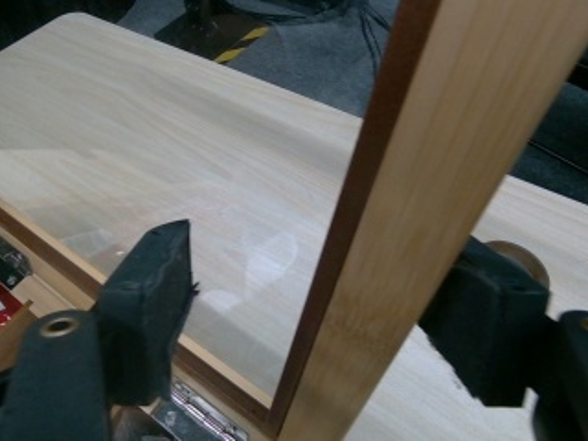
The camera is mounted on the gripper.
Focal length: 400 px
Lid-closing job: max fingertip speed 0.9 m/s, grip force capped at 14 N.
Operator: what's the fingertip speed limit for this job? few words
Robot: 0.9 m/s max
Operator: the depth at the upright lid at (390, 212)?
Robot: Close to 73 mm.
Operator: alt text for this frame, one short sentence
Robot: Wrist view of a robot gripper around the raised, wood-framed clear lid of a box on a pale wood-grain table.
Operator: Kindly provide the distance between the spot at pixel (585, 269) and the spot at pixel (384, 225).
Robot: Close to 270 mm.
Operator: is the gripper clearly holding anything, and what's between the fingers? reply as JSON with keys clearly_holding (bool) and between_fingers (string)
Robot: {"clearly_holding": false, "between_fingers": "wood-framed clear panel"}
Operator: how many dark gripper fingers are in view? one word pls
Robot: Two
